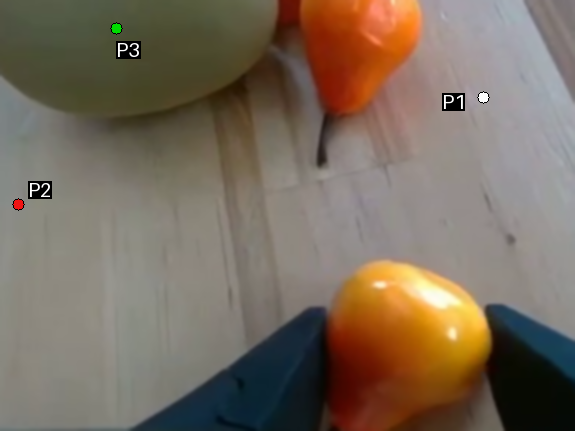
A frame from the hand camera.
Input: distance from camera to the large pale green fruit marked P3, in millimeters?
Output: 117 millimetres.
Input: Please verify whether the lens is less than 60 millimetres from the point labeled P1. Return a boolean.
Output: False
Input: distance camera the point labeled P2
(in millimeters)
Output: 149 millimetres.
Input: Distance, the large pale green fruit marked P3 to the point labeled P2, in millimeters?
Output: 61 millimetres.
